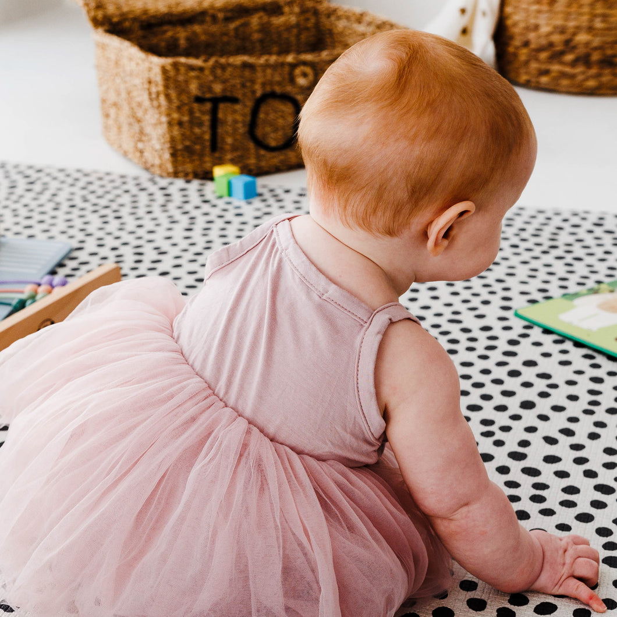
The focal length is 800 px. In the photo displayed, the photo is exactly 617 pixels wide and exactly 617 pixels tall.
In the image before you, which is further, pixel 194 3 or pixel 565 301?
pixel 194 3

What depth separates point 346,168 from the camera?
59 centimetres

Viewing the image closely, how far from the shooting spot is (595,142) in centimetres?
210

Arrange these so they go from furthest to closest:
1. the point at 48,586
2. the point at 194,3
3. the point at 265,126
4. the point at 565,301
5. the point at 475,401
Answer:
the point at 194,3 → the point at 265,126 → the point at 565,301 → the point at 475,401 → the point at 48,586

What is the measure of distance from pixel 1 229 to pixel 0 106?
41.0 inches

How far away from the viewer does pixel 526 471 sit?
0.90 meters

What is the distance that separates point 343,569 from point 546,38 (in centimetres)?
229

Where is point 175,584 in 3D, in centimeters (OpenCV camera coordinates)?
(-10, 20, 59)

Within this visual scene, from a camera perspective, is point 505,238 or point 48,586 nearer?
point 48,586

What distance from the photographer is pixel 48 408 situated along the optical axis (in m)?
0.68

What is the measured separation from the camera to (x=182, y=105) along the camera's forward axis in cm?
171

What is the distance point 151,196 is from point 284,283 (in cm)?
115

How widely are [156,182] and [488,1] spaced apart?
1361 mm

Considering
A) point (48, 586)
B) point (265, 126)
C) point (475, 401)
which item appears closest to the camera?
point (48, 586)

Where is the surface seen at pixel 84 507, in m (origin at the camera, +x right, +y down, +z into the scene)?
(-0.17, 0.15, 0.61)

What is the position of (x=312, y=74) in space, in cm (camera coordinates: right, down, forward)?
(1, -52, 178)

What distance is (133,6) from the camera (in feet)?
6.72

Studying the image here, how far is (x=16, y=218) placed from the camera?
161cm

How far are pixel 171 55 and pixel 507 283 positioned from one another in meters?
1.23

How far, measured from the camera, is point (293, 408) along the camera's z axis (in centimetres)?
64

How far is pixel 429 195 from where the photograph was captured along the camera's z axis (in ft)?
1.95

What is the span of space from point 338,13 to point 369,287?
1732 mm

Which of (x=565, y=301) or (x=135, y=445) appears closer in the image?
(x=135, y=445)
